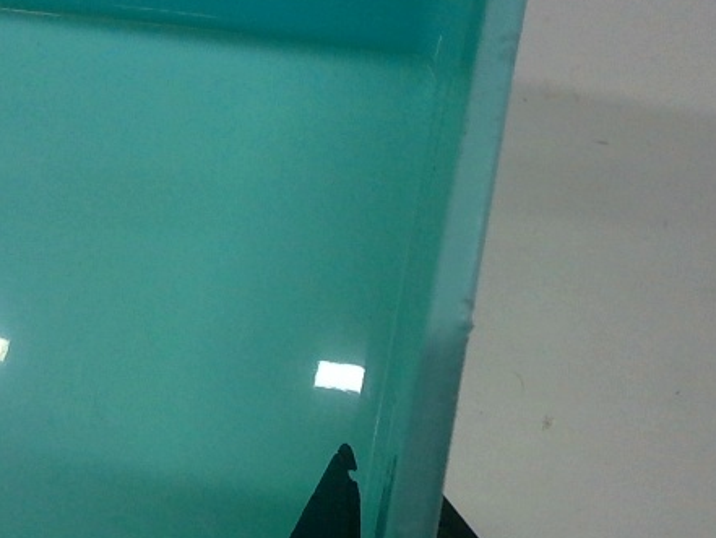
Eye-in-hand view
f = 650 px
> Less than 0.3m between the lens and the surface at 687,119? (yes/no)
Yes.
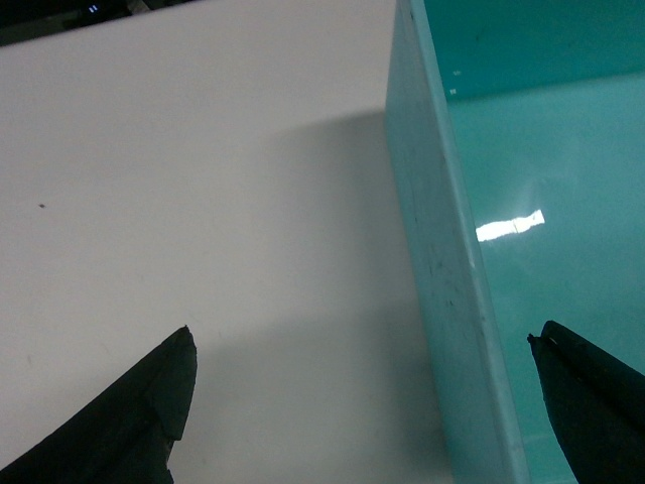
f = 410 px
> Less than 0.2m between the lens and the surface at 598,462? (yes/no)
Yes.
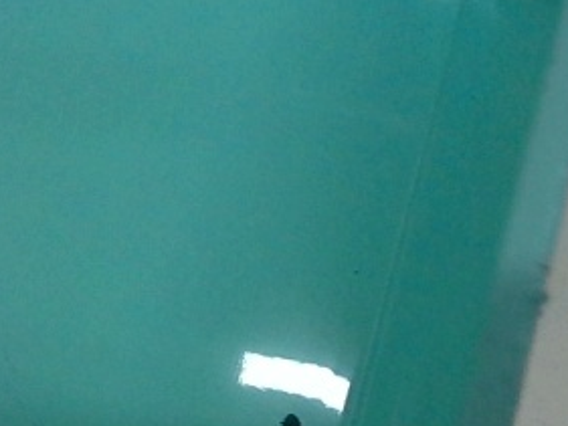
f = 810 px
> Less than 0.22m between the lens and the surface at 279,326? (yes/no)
Yes.
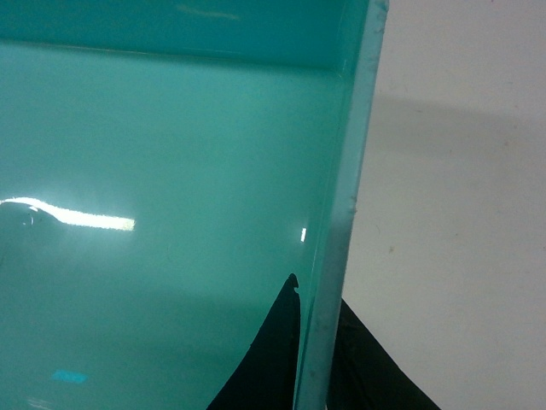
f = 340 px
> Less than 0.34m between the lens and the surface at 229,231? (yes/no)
Yes.
